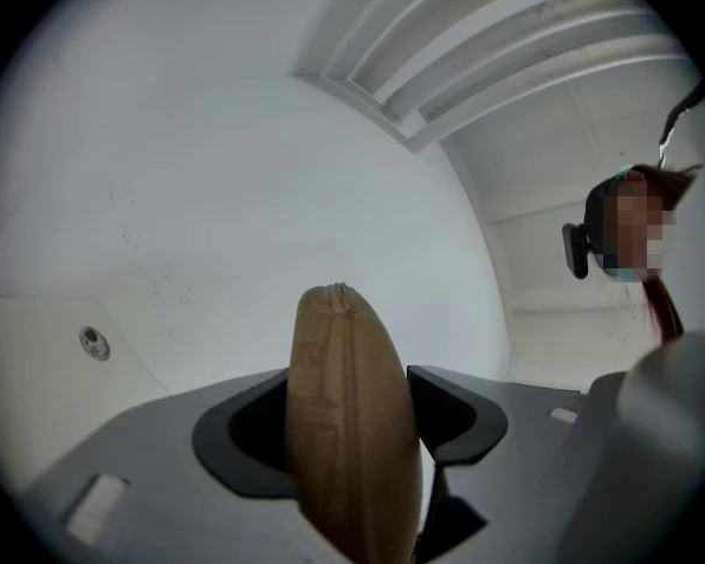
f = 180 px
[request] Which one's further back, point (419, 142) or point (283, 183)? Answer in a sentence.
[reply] Of point (419, 142) and point (283, 183), the more distant from the viewpoint is point (419, 142).
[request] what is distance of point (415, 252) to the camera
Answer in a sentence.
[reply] From the viewpoint of this photo, point (415, 252) is 69.8 cm away.
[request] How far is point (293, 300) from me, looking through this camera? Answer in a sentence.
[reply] The estimated depth of point (293, 300) from the camera is 43.1 cm.
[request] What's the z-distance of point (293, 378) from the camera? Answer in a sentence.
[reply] Point (293, 378) has a depth from the camera of 6.7 cm.
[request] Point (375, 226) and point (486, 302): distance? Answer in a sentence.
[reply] The segment joining point (375, 226) and point (486, 302) has a length of 107.3 cm.
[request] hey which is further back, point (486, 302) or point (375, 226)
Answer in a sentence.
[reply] Of point (486, 302) and point (375, 226), the more remote from the camera is point (486, 302).
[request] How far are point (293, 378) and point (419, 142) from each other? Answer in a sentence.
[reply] The distance separating point (293, 378) and point (419, 142) is roughly 106.3 cm.
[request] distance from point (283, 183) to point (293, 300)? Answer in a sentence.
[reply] The distance from point (283, 183) to point (293, 300) is 32.2 cm.
